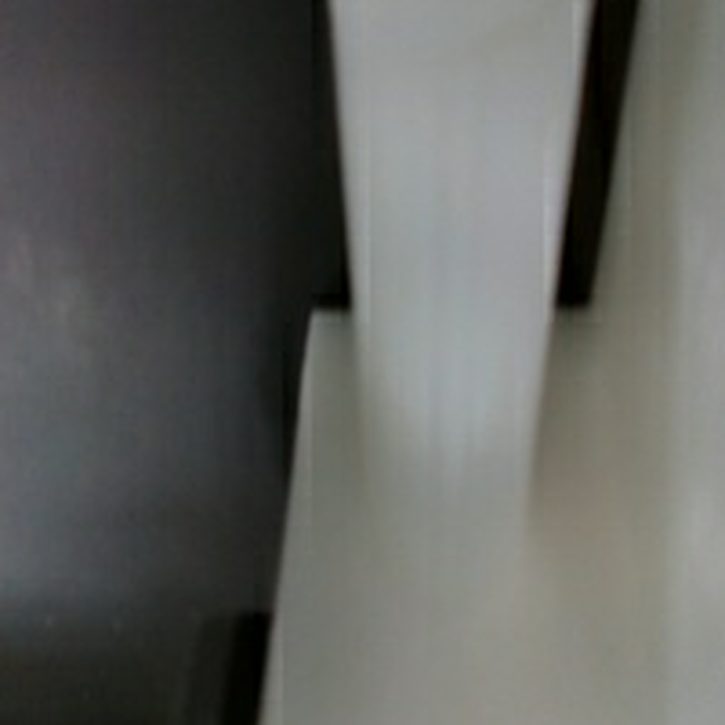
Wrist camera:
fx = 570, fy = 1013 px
Checking: how far is the spot at (270,560) from my camera right now?
The spot at (270,560) sits about 8.9 cm away.
For this image, determine the depth of the spot at (190,273).
About 6.5 cm.
Check if the spot at (135,302) is closer to camera than the spot at (106,599). True or false?
True.
How far away does the spot at (139,429) sit from the point where this was shot?
That's 7.8 cm.
Would you say the spot at (114,349) sits under 11 cm away from the camera? True or false?
True.
Does the spot at (172,396) fall at a range of less than 20 cm from the camera? True or false?
True.
